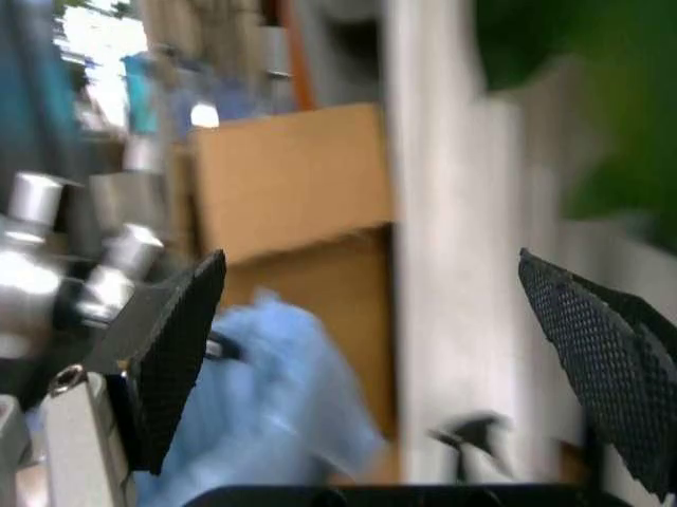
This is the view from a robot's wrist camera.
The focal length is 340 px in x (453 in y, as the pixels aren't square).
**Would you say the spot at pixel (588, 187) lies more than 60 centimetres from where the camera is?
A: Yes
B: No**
B

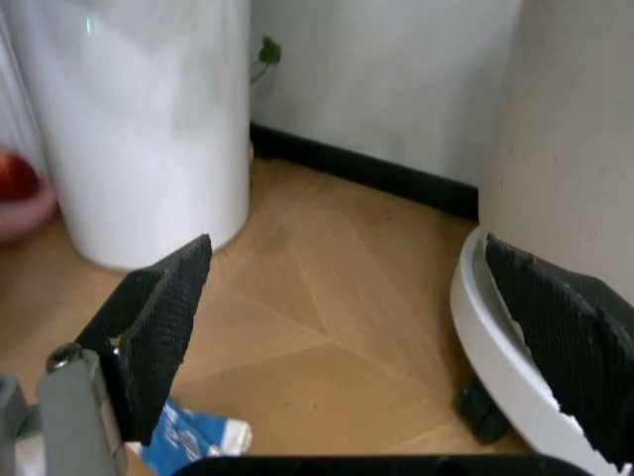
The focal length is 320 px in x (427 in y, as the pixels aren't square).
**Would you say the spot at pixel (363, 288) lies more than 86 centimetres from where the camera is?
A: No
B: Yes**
A

